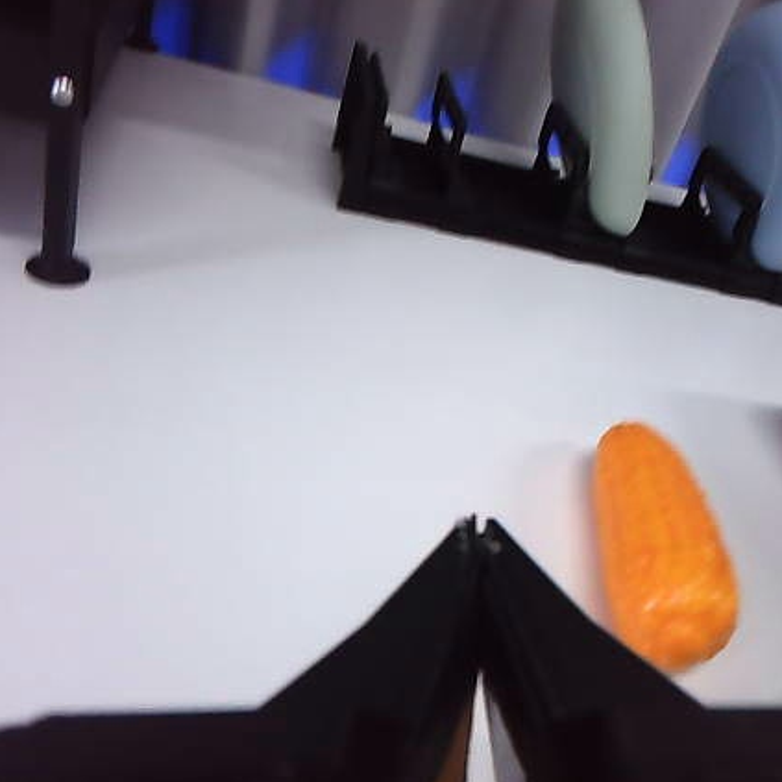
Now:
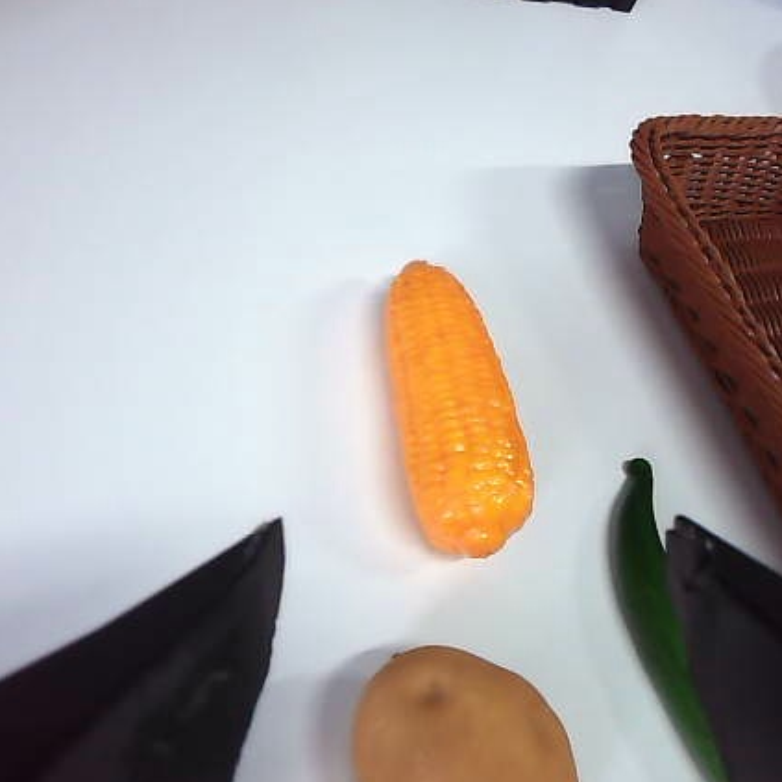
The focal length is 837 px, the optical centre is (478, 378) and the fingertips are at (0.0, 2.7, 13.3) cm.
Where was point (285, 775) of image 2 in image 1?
out of view
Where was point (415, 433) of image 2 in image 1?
[619, 538]
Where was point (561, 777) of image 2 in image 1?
out of view
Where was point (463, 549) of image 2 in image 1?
[664, 653]
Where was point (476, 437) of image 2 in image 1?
[681, 537]
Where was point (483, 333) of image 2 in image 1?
[688, 470]
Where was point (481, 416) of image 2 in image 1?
[686, 522]
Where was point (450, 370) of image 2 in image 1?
[656, 486]
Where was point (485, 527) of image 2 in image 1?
[689, 619]
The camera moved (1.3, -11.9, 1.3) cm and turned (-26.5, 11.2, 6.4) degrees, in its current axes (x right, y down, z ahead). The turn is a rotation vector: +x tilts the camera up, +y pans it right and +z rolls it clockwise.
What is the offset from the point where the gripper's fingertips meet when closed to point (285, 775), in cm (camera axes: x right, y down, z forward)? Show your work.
In image 1: out of view, so can't triangulate
Estimated depth ≈ 27.7 cm
Right of the camera = (x − centre x) × depth / focal length = (285 − 478) × 27.7 / 837 = -6.4 cm
Down from the camera = (y − centre y) × depth / focal length = (775 − 378) × 27.7 / 837 = 13.1 cm
Offset = (right, down, depth) − fingertips = (-6.4, 13.1, 27.7) − (0.0, 2.7, 13.3) = (-6.4, 10.4, 14.4) cm
If I closed now, would that point be between the fingertips? no
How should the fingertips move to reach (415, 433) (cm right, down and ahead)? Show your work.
In image 1: (619, 538)
Lens distortion: small
Without the rotation = (619, 538) rotated by (26.5, -11.2, -6.4) degrees = (448, 135)
Shift in y = 135 − 433 = -298 px
Pixels from centre = 135 − 378 = -243 px
Depth = (focal length × move down − pixels from centre × move ahead) / shift = (837 × (-11.9) − (-243) × 1.3) / (-298) = (-9960.3 − (-315.9)) / (-298) = -9644.4 / (-298) = 32.4 cm
Right of the camera = (x − centre x) × depth / focal length = (415 − 478) × 32.4 / 837 = -2.4 cm
Down from the camera = (y − centre y) × depth / focal length = (433 − 378) × 32.4 / 837 = 2.1 cm
Offset = (right, down, depth) − fingertips = (-2.4, 2.1, 32.4) − (0.0, 2.7, 13.3) = (-2.4, -0.6, 19.1) cm
If I closed now, would that point be between the fingertips? no
